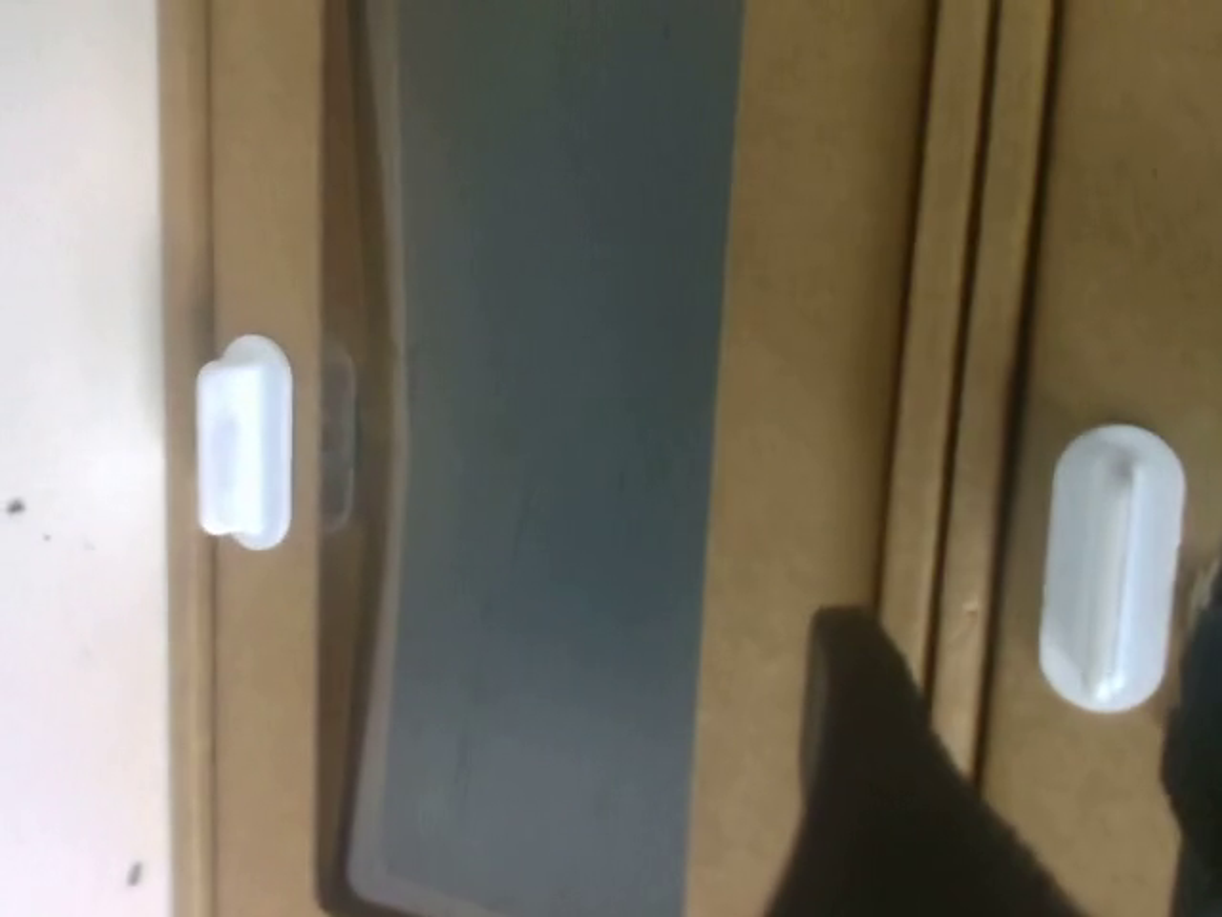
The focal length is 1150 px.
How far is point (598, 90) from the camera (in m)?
0.18
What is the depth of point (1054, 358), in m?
0.15
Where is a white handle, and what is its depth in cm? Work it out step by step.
Position in the image: (1108, 562)
Edges: (1096, 711), (1125, 424)
Apparent size = sqrt((1125 - 1096)^2 + (711 - 424)^2) = 288 px
True size ≈ 3.9 cm
Distance = focal length * true size / apparent size = 1150 * 3.9 / 288 = 15.6 cm
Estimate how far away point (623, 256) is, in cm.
18.3
